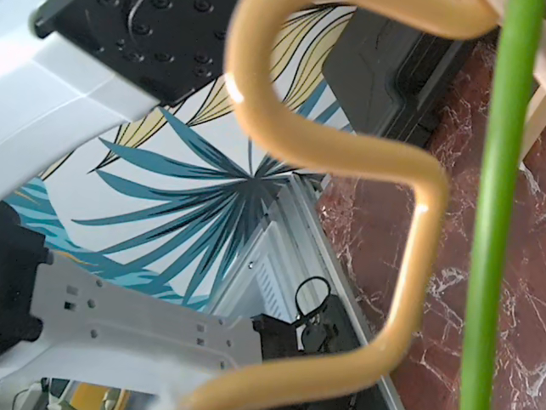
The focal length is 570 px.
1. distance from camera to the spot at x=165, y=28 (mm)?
229
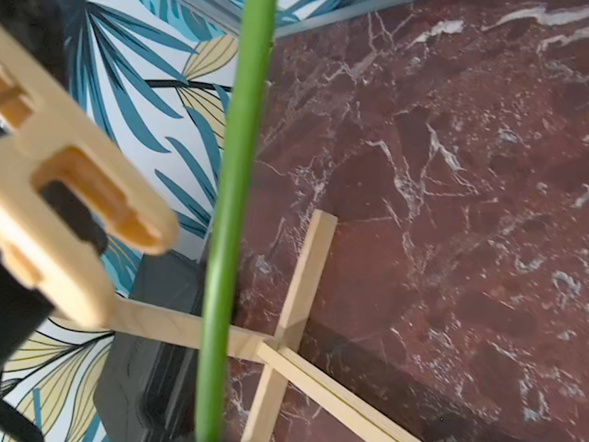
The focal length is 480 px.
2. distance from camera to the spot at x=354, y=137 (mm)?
516
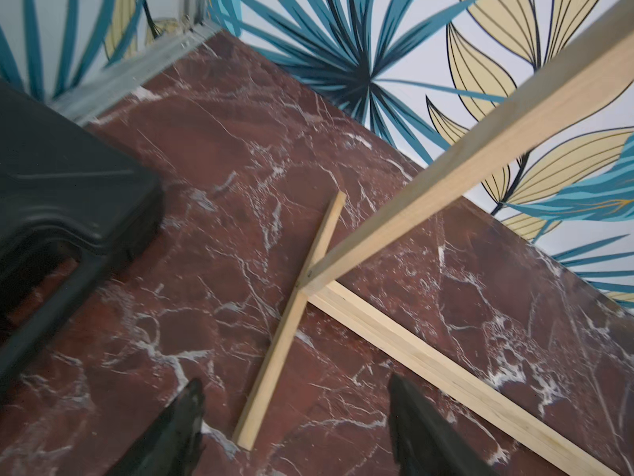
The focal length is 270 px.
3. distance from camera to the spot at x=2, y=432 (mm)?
155
